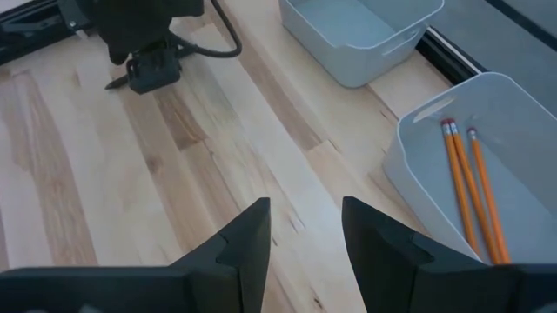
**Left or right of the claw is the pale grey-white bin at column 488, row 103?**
Right, as far as I can tell.

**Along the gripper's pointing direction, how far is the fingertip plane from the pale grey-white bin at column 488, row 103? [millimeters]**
213 mm in the pointing direction.

